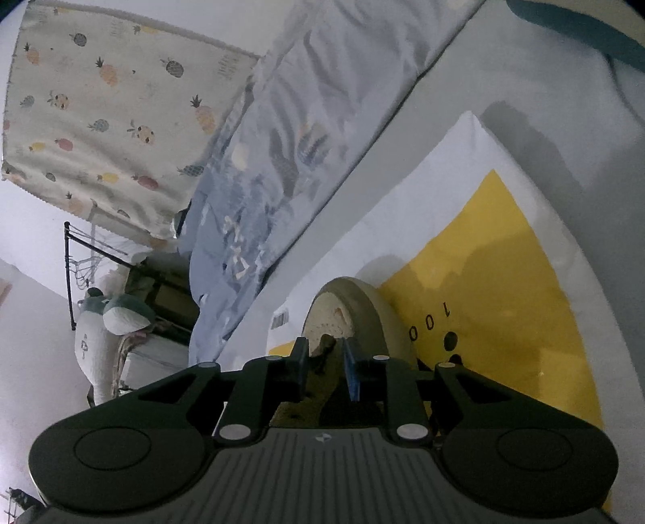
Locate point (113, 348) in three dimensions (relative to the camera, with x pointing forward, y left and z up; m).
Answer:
(1.165, 0.998, -0.363)

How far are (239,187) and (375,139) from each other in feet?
1.59

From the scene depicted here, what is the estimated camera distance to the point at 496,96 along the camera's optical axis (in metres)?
0.20

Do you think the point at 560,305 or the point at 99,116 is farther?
the point at 99,116

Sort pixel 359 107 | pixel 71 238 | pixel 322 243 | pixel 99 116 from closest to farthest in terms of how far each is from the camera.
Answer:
pixel 322 243 → pixel 359 107 → pixel 99 116 → pixel 71 238

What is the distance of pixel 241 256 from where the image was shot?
0.79 meters

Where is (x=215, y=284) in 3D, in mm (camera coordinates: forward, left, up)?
(1026, 376, -41)

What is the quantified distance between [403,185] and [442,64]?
226 mm

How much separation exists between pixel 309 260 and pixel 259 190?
35.9 centimetres

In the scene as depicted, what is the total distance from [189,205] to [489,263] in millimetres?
1358

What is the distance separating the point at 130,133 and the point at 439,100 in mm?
1325

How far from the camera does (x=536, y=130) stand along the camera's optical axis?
15.4 centimetres

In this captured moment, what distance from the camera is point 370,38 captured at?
0.45 meters

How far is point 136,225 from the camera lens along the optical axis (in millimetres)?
1371

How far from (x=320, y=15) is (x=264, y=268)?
24.16 inches

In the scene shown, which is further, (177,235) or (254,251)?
(177,235)

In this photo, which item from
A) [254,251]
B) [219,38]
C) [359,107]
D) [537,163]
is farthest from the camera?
[219,38]

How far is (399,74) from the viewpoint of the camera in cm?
37.6

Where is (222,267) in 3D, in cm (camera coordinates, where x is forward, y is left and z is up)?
(98.8, 33.8, 2.1)

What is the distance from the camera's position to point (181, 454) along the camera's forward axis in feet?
0.15

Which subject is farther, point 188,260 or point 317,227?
point 188,260

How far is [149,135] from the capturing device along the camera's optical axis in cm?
107.1

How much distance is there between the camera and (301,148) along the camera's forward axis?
607 millimetres
